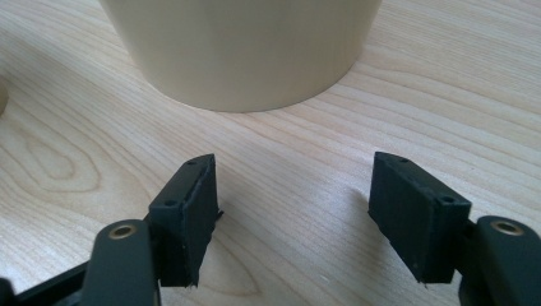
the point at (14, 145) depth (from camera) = 12.4 cm
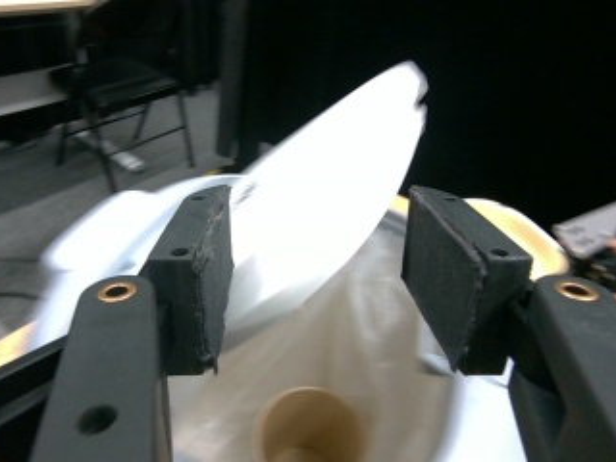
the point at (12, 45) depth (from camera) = 172.0 cm
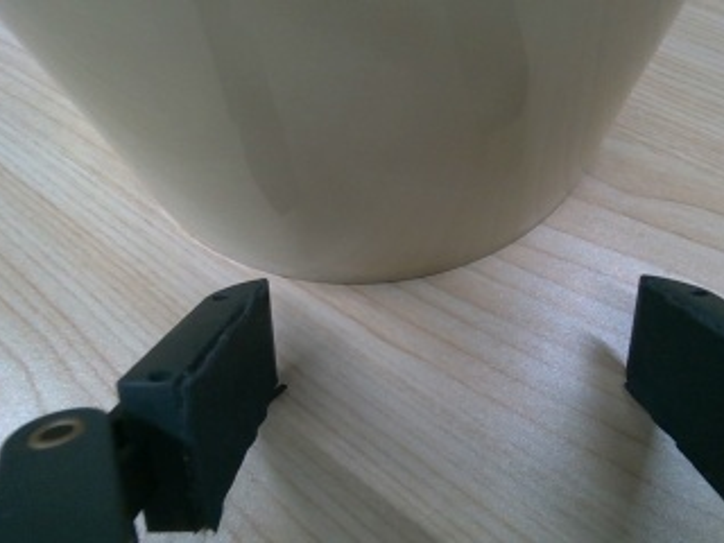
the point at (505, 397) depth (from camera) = 9.9 cm
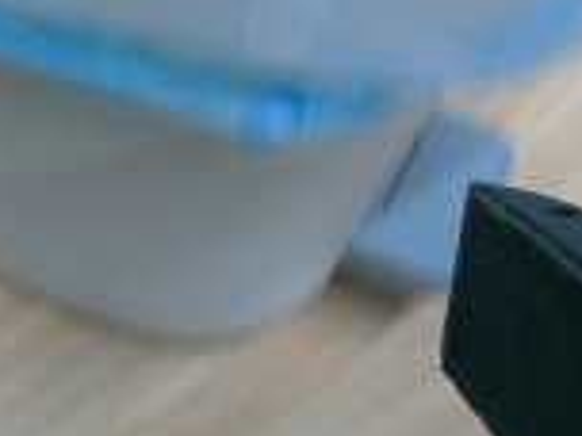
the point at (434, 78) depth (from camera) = 13.6 cm
